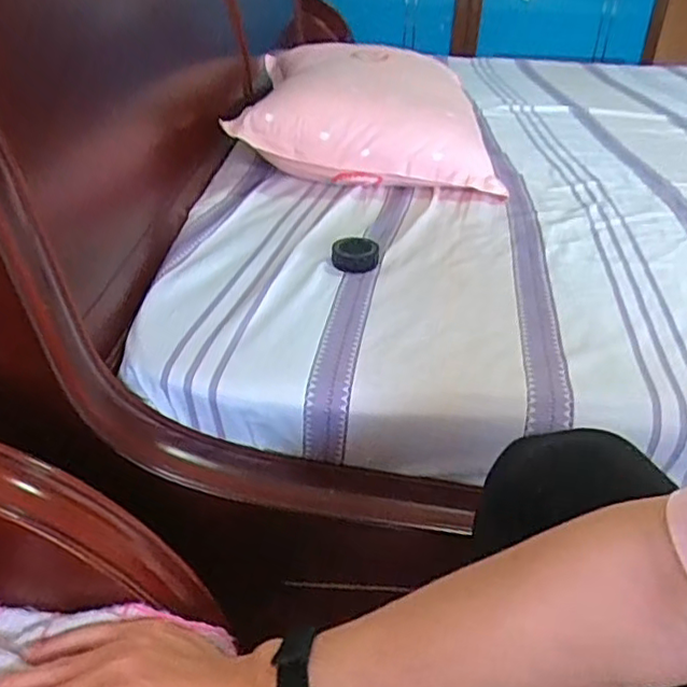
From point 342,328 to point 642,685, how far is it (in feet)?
1.51

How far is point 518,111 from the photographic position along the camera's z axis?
1.46 metres

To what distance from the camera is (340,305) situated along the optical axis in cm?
73.9

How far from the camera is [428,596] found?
360 millimetres

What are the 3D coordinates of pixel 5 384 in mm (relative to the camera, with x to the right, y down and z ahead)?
(-281, 34, 541)

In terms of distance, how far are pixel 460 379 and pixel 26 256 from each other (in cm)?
39.4

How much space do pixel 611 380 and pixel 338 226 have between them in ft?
1.36

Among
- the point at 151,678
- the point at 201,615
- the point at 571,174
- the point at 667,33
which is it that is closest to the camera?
the point at 151,678

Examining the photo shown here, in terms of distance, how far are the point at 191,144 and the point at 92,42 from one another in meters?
0.60

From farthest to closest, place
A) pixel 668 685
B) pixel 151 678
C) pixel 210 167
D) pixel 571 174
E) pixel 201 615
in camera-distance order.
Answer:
1. pixel 571 174
2. pixel 210 167
3. pixel 201 615
4. pixel 151 678
5. pixel 668 685

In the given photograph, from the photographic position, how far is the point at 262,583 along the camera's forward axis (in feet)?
2.17

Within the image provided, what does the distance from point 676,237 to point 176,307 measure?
0.69 m

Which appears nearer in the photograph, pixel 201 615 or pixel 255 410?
pixel 201 615

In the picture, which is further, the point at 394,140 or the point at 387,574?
the point at 394,140

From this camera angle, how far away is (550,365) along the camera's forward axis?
2.142ft

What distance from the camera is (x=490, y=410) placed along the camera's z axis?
606 millimetres

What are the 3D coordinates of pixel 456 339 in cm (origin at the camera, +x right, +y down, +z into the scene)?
(11.9, -0.4, 68.8)

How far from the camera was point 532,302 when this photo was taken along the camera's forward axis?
2.463ft

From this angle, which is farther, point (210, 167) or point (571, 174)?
point (571, 174)

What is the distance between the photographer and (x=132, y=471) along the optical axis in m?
0.58

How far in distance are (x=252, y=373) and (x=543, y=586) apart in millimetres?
382

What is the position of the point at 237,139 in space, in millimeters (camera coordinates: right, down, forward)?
(-159, -306, 975)

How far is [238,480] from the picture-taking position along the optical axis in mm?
617
